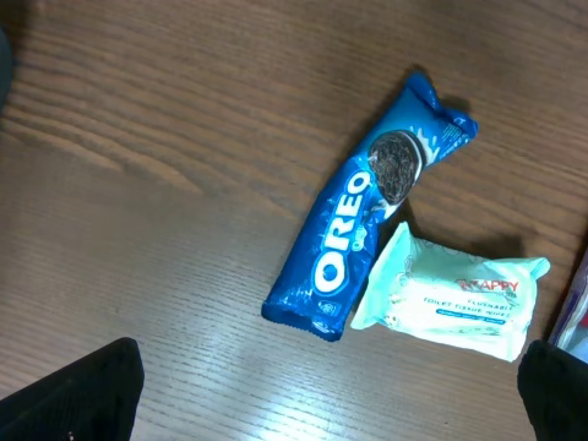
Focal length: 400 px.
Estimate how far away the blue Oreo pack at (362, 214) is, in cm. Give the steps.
Actual size ≈ 18.8 cm
Edge pixels: (289, 325), (439, 101)
Size in pixels = √((439 - 289)² + (325 - 101)²) = 270 px
Depth = focal length · actual size / size in pixels = 400 · 18.8 / 270 = 27.9 cm
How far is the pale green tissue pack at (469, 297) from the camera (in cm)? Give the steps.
Actual size ≈ 11.1 cm
Edge pixels: (371, 273), (532, 314)
Size in pixels = √((532 - 371)² + (314 - 273)²) = 166 px
Depth = focal length · actual size / size in pixels = 400 · 11.1 / 166 = 26.7 cm
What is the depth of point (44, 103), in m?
0.28
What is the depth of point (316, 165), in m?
0.29
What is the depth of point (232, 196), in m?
0.29
